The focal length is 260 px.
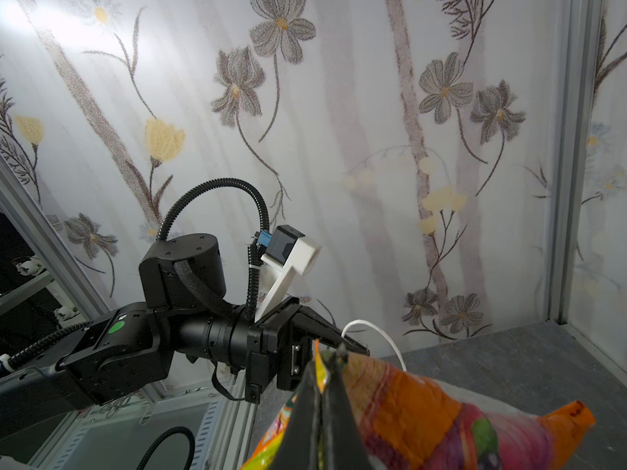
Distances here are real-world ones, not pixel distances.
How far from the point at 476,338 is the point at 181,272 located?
0.644m

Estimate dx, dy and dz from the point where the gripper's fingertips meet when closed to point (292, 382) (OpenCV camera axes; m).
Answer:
(-0.021, 0.088, 0.170)

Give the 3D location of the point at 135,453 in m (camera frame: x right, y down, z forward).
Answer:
(-0.401, 0.463, 0.631)

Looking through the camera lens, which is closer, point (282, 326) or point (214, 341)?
point (282, 326)

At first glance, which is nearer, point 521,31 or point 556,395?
point 521,31

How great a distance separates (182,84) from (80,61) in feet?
0.546

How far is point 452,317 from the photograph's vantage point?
647mm

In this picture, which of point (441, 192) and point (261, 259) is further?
point (441, 192)

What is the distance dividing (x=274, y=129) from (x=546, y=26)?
0.471 metres

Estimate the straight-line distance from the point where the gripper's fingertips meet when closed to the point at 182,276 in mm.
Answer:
189

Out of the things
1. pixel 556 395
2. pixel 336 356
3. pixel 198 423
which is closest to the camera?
pixel 336 356

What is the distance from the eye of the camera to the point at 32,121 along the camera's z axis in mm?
487

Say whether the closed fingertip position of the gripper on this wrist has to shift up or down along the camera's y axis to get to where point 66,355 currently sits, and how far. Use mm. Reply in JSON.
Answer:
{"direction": "down", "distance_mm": 55}

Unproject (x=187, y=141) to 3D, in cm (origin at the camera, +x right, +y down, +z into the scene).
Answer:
(-23.3, -16.4, 49.5)

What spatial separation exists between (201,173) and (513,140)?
592 mm

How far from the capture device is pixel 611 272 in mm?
467

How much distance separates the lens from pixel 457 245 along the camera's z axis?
570mm

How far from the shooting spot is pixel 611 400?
44.0 centimetres

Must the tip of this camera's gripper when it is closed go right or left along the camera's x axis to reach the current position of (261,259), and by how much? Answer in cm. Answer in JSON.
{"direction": "left", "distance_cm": 5.2}

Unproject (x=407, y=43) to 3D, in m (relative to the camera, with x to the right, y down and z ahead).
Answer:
(0.155, -0.295, 0.424)

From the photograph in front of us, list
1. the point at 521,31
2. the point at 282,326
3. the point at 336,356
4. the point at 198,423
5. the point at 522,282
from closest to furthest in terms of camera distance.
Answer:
the point at 336,356 → the point at 282,326 → the point at 521,31 → the point at 522,282 → the point at 198,423

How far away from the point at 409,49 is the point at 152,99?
0.448m

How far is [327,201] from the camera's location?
53.8 cm

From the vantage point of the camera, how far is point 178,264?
0.795 ft

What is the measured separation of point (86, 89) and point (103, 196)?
7.12 inches

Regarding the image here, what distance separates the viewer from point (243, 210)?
551 mm

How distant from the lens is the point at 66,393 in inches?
9.96
